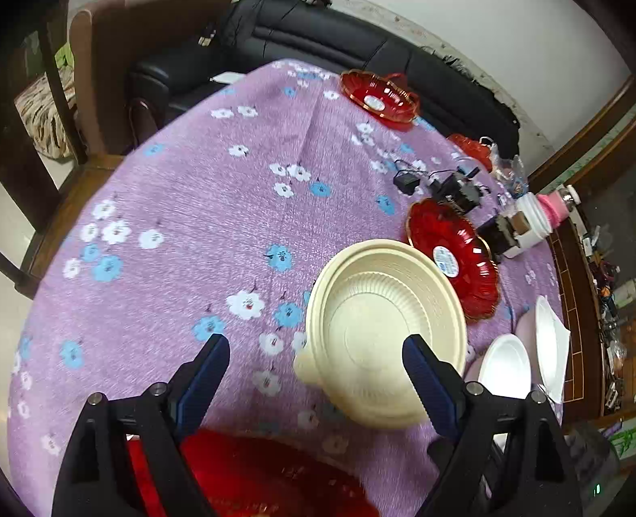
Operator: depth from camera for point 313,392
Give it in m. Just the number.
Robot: 0.167
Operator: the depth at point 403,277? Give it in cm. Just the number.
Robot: 21.4
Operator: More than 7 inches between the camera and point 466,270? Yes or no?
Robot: Yes
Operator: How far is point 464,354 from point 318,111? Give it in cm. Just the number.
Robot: 36.3
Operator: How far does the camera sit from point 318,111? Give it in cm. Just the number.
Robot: 32.8
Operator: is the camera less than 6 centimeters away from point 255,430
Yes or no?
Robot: No
